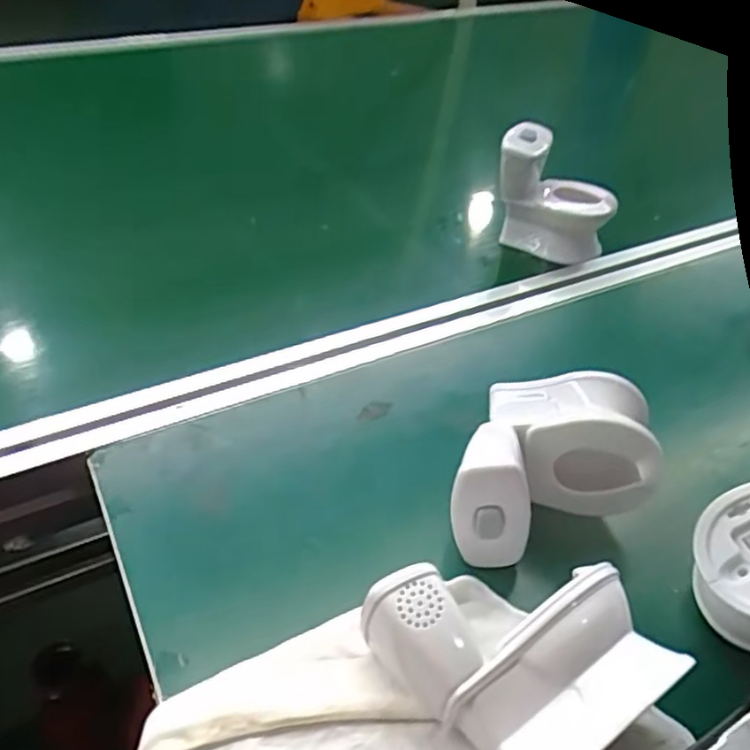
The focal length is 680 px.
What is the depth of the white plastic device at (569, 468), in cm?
37.1
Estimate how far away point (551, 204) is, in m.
0.576
